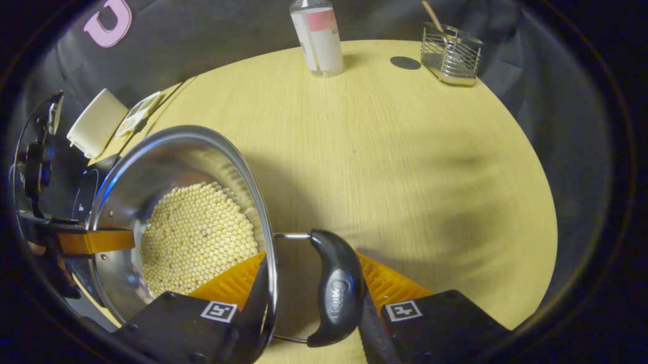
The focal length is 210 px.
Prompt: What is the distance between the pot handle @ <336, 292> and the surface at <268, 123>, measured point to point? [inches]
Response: About 9.4 inches

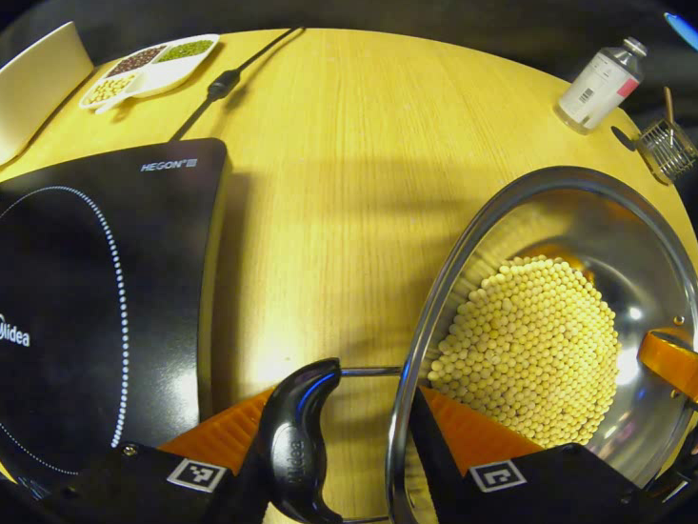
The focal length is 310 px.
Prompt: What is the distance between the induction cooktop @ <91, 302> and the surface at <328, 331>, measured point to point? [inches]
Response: About 4.7 inches

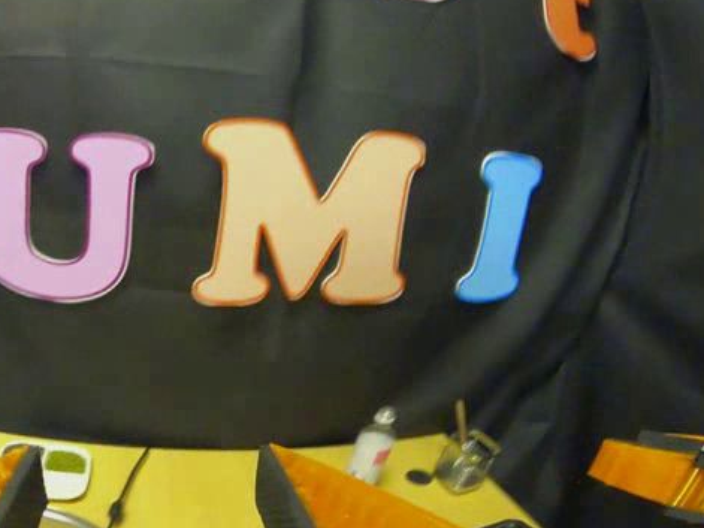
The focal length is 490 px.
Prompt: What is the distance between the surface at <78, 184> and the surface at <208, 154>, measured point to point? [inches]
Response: About 7.8 inches

